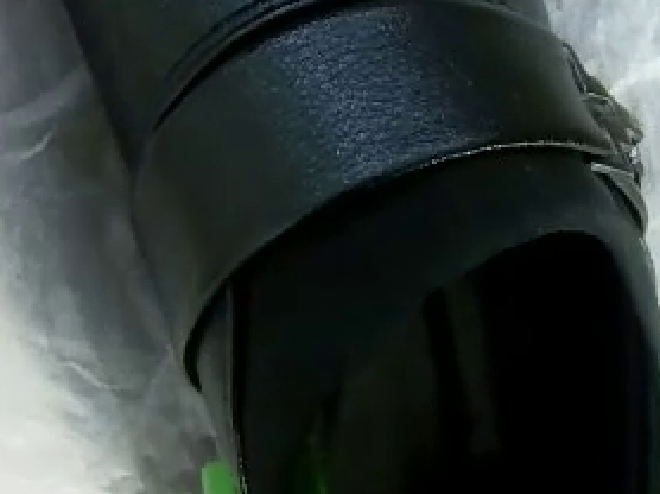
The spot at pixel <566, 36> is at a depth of 169 mm.
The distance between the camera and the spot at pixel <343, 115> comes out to 98 mm.
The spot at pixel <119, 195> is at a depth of 145 mm.
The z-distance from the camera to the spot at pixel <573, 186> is 102 mm.
